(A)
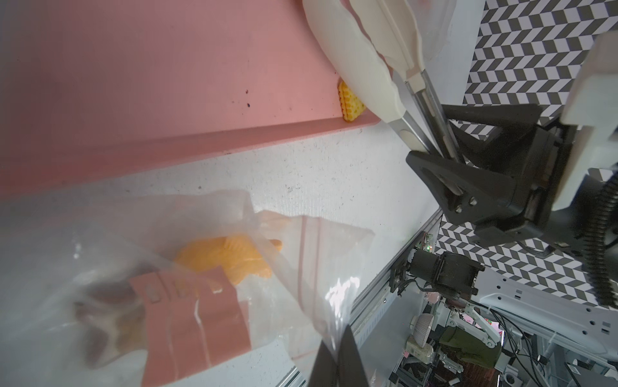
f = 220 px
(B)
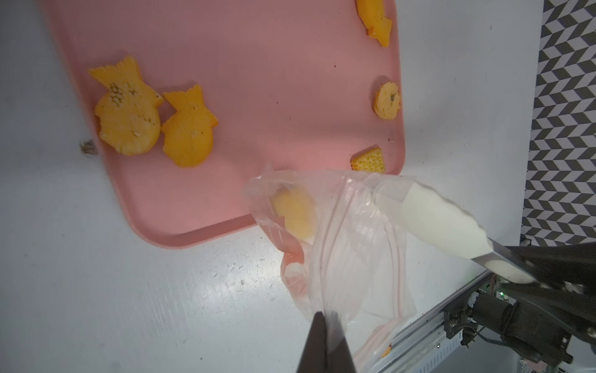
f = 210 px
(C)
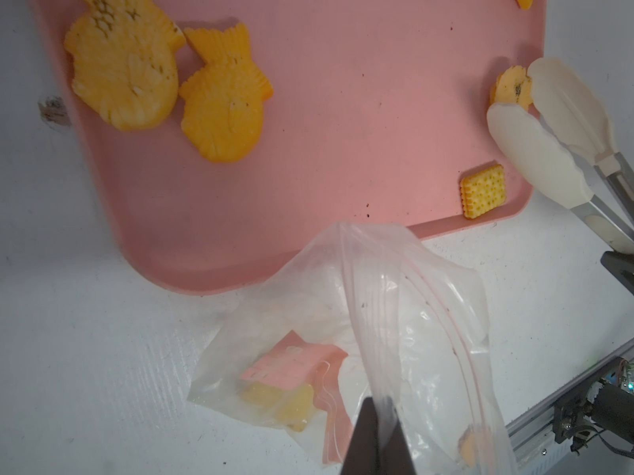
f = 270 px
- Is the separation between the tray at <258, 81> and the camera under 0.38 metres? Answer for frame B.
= Yes.
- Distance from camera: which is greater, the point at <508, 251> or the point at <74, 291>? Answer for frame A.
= point at <508, 251>
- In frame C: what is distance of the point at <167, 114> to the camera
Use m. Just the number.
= 0.140
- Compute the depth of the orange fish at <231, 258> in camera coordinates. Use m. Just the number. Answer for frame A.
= 0.124
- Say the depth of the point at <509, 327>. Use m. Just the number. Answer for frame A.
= 0.400
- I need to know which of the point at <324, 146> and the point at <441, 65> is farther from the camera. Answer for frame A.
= point at <441, 65>
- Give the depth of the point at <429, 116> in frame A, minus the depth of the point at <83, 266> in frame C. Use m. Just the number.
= 0.028
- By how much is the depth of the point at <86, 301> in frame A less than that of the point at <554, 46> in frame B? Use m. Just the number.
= 0.370
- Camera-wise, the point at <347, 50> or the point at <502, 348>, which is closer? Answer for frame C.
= point at <347, 50>
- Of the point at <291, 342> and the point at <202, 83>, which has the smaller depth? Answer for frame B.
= point at <202, 83>
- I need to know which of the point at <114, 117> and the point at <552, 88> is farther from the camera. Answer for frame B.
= point at <552, 88>
